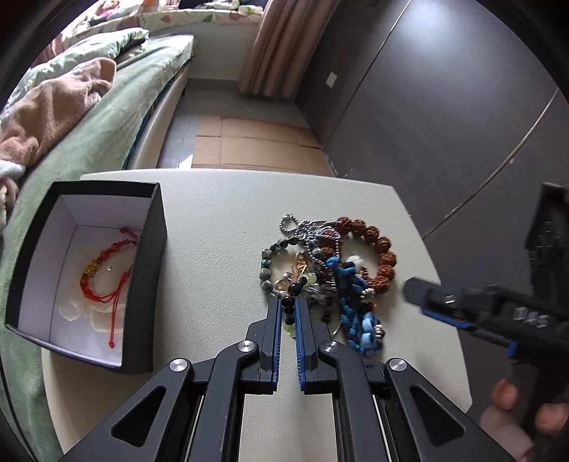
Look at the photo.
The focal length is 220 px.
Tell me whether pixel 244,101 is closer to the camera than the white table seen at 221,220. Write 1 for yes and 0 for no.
0

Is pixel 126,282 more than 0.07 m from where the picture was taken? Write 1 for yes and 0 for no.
1

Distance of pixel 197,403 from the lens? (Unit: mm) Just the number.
57

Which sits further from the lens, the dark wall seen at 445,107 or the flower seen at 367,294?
dark wall

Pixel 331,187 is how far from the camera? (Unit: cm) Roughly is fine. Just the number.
27

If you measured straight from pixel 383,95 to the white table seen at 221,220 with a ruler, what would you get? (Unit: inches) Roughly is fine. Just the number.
35

